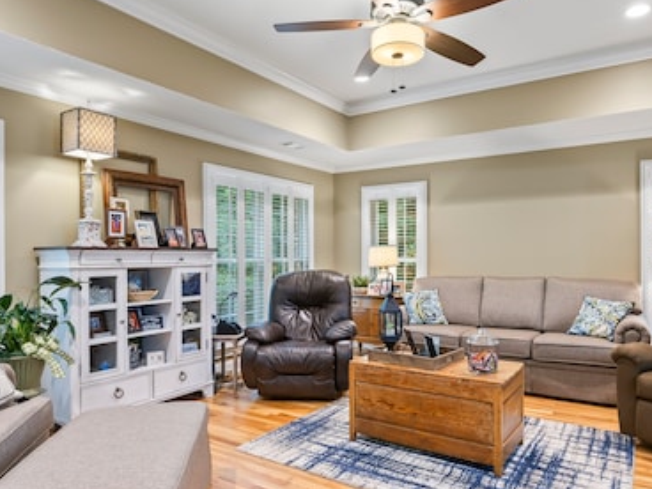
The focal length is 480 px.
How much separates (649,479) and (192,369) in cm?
352

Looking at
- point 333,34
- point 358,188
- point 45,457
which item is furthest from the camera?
point 358,188

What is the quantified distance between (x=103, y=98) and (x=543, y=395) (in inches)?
178

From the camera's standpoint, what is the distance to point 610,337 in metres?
4.13

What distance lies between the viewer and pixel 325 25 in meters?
2.90

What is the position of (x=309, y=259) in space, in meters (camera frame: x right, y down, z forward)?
(-0.20, 0.21, 6.50)

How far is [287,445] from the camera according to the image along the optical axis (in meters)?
3.23

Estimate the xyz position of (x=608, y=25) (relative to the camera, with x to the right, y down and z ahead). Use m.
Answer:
(2.26, -1.74, 3.70)

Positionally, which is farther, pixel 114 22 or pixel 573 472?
pixel 114 22

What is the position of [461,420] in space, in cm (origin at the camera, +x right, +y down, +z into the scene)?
(82, 105, 281)

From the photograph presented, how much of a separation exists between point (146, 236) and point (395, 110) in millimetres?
3037

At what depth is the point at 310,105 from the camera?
5349 millimetres

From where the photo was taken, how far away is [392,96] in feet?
18.0

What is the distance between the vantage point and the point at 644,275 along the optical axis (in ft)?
15.3

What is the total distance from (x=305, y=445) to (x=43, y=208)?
2663 millimetres

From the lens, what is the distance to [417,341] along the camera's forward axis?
3320mm

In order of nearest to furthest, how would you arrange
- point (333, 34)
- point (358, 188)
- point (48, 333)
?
point (48, 333) < point (333, 34) < point (358, 188)

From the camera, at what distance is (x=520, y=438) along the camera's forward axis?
3059 mm

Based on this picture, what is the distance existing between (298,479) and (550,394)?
255 cm

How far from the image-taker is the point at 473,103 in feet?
16.3

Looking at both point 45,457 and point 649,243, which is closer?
point 45,457

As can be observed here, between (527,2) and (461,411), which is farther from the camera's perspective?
(527,2)

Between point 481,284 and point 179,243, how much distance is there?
10.5 ft
